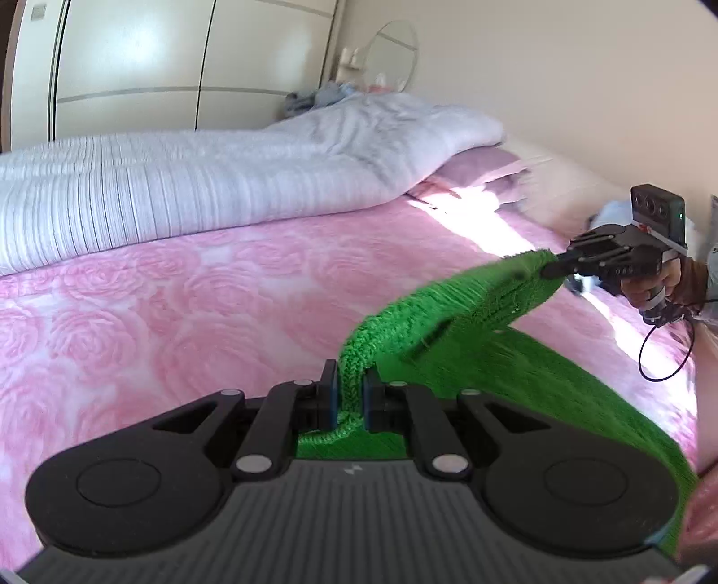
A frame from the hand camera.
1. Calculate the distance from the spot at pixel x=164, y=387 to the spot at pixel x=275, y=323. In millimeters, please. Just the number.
149
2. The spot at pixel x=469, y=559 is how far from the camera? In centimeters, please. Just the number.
3.7
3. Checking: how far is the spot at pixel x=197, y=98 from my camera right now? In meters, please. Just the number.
1.327
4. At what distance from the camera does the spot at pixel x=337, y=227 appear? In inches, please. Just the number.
24.7
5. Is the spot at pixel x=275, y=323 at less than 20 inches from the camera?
Yep.
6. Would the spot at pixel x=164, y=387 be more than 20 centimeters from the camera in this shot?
Yep.
